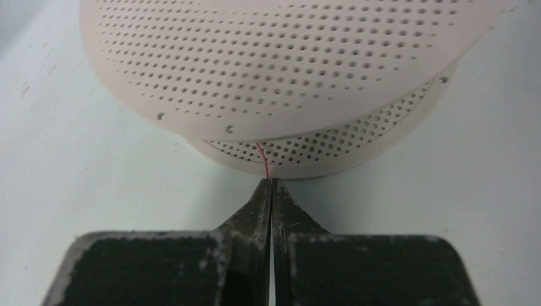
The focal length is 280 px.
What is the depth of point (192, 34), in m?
0.11
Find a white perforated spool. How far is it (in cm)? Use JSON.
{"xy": [239, 70], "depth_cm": 10.2}
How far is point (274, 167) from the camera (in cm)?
14.9
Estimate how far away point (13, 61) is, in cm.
24.5
